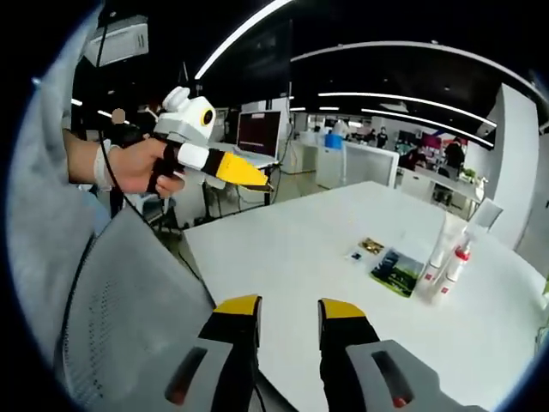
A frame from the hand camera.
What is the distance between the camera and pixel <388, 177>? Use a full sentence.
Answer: The range from the camera to pixel <388, 177> is 113.3 cm.
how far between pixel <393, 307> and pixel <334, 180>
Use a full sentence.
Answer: The segment joining pixel <393, 307> and pixel <334, 180> has a length of 278.6 cm.
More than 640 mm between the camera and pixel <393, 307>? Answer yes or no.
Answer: No
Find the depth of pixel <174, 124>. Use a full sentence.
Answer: Pixel <174, 124> has a depth from the camera of 16.9 cm.
